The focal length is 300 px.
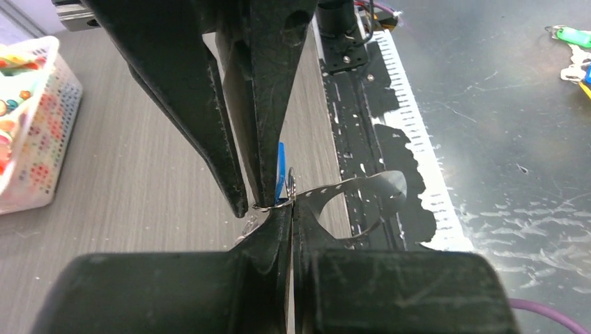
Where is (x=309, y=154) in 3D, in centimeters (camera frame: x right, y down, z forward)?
(2.2, -2.1, 45.1)

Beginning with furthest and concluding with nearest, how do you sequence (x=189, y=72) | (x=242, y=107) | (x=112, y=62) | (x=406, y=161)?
1. (x=112, y=62)
2. (x=406, y=161)
3. (x=242, y=107)
4. (x=189, y=72)

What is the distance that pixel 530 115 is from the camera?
0.397 meters

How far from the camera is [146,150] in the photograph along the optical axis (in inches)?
20.84

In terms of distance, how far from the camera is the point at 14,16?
74.7 centimetres

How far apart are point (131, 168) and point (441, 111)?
50.9 centimetres

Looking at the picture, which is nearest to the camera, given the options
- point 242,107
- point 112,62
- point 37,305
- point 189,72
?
point 189,72

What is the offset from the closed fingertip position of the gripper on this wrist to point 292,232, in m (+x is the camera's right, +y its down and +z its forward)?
(0.001, 0.003, -0.049)

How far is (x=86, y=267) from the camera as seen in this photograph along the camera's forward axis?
0.034m

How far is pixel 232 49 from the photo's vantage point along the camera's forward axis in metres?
0.097

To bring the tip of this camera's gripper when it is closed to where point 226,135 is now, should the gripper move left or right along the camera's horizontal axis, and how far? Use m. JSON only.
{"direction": "left", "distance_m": 0.019}

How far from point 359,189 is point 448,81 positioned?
216 mm

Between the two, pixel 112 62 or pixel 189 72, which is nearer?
pixel 189 72

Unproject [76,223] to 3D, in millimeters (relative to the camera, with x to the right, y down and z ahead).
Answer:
(-364, 91, 496)

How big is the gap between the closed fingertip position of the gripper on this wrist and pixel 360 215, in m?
0.264

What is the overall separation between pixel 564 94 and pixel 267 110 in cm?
48.4

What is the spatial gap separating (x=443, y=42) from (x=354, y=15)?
0.153 m

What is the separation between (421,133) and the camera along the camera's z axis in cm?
42.3

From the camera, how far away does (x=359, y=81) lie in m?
0.486

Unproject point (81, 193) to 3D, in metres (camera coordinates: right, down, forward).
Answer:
(-0.373, 0.042, 0.522)

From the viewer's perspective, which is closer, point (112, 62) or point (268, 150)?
point (268, 150)

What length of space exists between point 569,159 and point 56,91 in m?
0.805

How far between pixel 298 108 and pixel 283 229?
0.411 metres

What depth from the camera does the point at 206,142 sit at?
0.302 ft

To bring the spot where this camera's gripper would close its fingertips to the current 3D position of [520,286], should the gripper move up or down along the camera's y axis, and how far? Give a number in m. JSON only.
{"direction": "down", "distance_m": 0.109}

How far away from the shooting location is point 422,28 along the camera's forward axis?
0.503 metres
